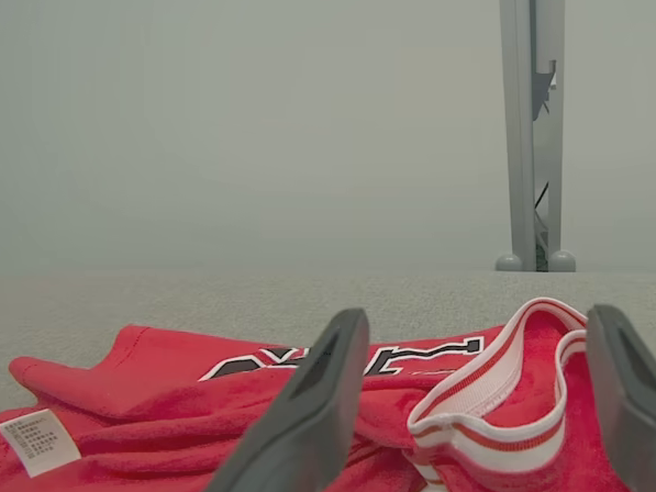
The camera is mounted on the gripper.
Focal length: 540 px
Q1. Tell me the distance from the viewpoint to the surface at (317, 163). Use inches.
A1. About 31.5 in

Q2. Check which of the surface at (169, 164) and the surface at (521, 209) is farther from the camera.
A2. The surface at (169, 164)

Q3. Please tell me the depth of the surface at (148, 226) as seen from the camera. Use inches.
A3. About 37.4 in

